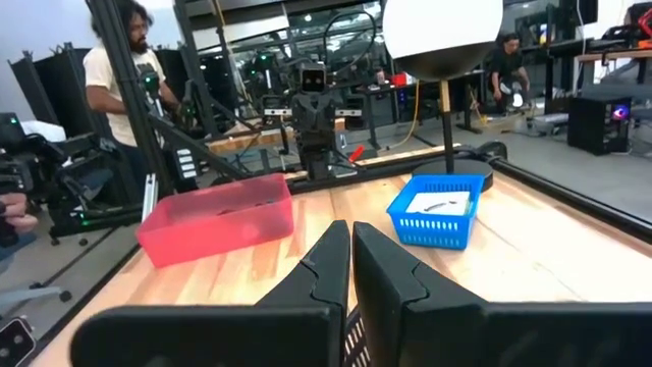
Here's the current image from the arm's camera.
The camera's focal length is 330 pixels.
> which one is more distant the point at <301, 100> or the point at <512, 71>
the point at <512, 71>
> Check whether the point at <402, 222> lies at a greater depth than the point at <120, 50>.
no
> From the camera, how far is the point at <626, 130>?
about 279.0 cm
> Is the distance from the camera to the point at <556, 16> greater than the distance to the point at <544, 194>?
yes
> How much distance lies between the point at <544, 194> and the point at <626, 130>, point to point?
about 316.5 cm
> Please estimate how far the point at <512, 71> lies from the point at <402, 222>.
about 440.3 cm
> Not the pixel distance, the real one: how far is the point at <120, 50> from the point at <556, 16>?
about 428.8 cm
